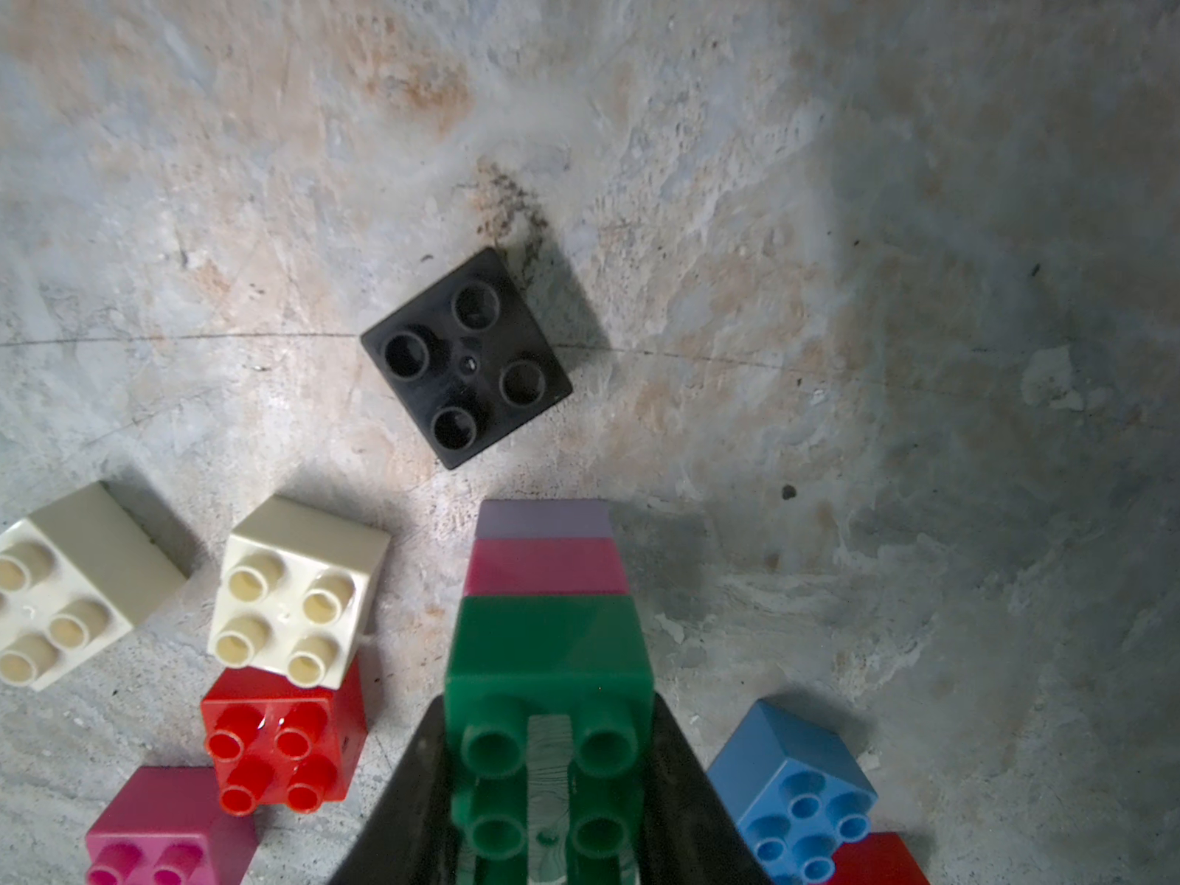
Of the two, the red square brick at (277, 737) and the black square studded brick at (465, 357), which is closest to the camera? The black square studded brick
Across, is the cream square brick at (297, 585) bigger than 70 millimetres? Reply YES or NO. NO
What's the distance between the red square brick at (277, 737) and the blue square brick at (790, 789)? ~130 millimetres
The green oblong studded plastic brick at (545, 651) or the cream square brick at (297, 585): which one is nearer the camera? The green oblong studded plastic brick
